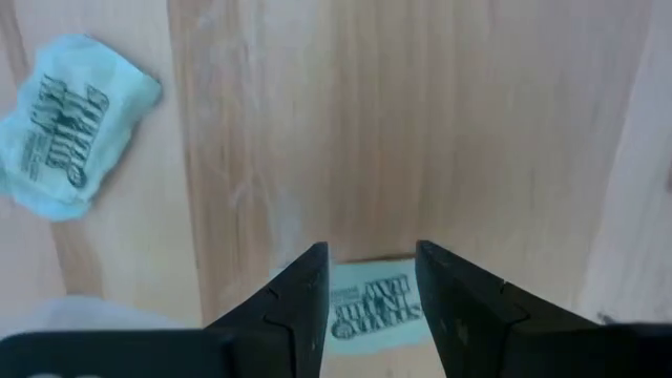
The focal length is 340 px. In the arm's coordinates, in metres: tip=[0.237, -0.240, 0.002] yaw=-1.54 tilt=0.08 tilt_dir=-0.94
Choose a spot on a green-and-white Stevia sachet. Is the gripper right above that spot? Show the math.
Green-and-white Stevia sachet: pixel (374, 305)
Spot straight below the gripper: (368, 246)
Offset right in the image: about 0.002 m
Offset up in the image: about -0.021 m
Image right, in the arm's axes = (cos(yaw), sin(yaw)) = (cos(-1.54), sin(-1.54)) = (0.031, -1.000)
Image up, in the arm's axes = (-sin(yaw), cos(yaw)) = (1.000, 0.031)
Move = offset right * image right + offset up * image up = 0.002 * (0.031, -1.000) + (-0.021) * (1.000, 0.031) = (-0.021, -0.003) m
Goal = tip + move = (0.237, -0.240) + (-0.021, -0.003) = (0.216, -0.243) m
Distance to move = sqrt((-0.021)^2 + (-0.003)^2) = 0.021 m
Lined up (within 0.02 m)? 0.021 >= 0.02, so no
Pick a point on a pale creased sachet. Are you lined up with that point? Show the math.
Pale creased sachet: pixel (72, 125)
Spot straight below the gripper: (368, 246)
Offset right in the image: about -0.086 m
Offset up in the image: about 0.042 m
Image right, in the arm's axes = (cos(yaw), sin(yaw)) = (cos(-1.54), sin(-1.54)) = (0.031, -1.000)
Image up, in the arm's axes = (-sin(yaw), cos(yaw)) = (1.000, 0.031)
Move = offset right * image right + offset up * image up = -0.086 * (0.031, -1.000) + 0.042 * (1.000, 0.031) = (0.039, 0.087) m
Goal = tip + move = (0.237, -0.240) + (0.039, 0.087) = (0.276, -0.153) m
Distance to move = sqrt(0.039^2 + 0.087^2) = 0.095 m
Lined up (within 0.02 m)? 0.095 >= 0.02, so no
